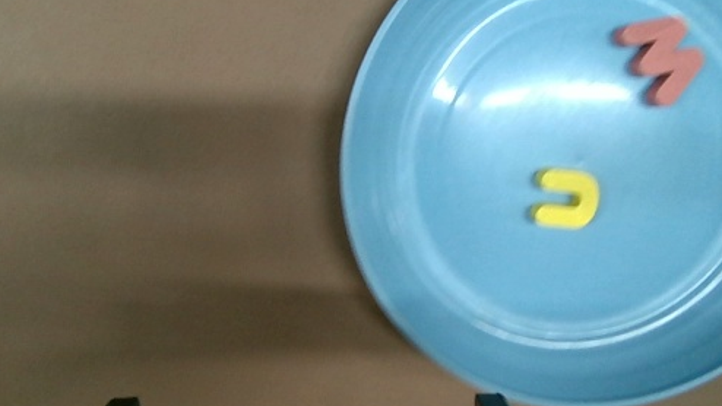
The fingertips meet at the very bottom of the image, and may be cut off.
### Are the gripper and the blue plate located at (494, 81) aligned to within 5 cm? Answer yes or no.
no

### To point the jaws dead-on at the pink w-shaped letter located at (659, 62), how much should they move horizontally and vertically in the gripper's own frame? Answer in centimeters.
The sideways and vertical offset from the gripper's axis to the pink w-shaped letter located at (659, 62) is 13.4 cm to the right and 10.5 cm up.

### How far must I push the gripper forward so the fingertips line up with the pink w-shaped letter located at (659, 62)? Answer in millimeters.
67 mm forward.

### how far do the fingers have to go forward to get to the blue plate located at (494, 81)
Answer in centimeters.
The blue plate located at (494, 81) is 7.2 cm ahead.

